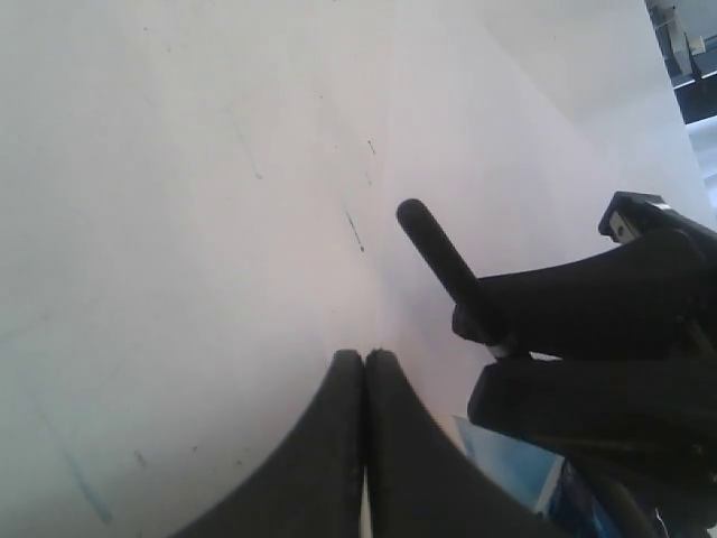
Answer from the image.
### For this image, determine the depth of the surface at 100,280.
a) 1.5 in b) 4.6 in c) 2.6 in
b)

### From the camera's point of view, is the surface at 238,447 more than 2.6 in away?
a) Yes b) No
a)

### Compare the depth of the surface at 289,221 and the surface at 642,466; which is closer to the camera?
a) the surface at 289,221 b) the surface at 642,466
b)

